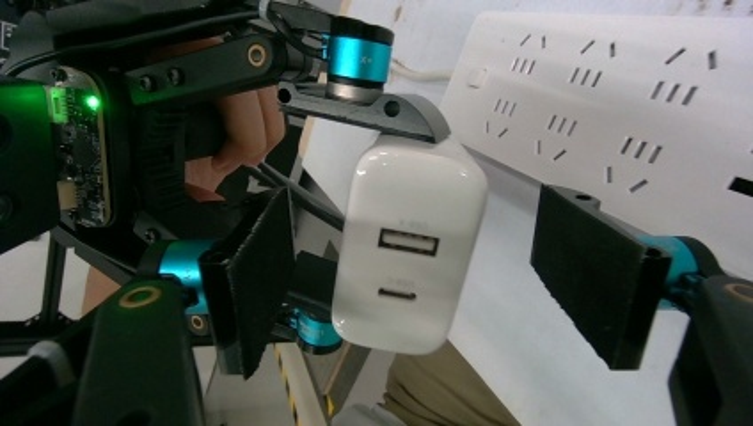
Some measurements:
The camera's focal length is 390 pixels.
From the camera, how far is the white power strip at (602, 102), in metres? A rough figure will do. 0.18 m.
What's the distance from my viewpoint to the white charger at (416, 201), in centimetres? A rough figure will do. 7 cm.
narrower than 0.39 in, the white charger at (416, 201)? Nope.
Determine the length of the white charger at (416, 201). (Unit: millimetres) 41 mm.
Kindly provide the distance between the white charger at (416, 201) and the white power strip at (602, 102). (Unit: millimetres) 162 mm.
